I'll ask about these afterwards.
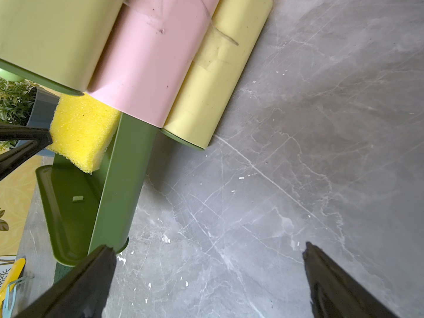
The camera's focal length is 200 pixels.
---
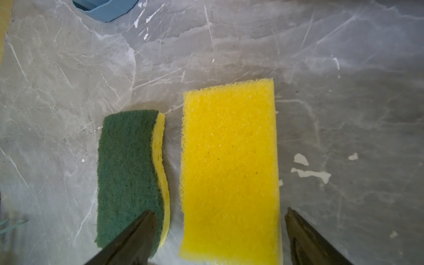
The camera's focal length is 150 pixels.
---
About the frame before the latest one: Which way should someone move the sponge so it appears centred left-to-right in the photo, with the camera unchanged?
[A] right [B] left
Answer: A
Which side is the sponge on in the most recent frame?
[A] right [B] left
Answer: B
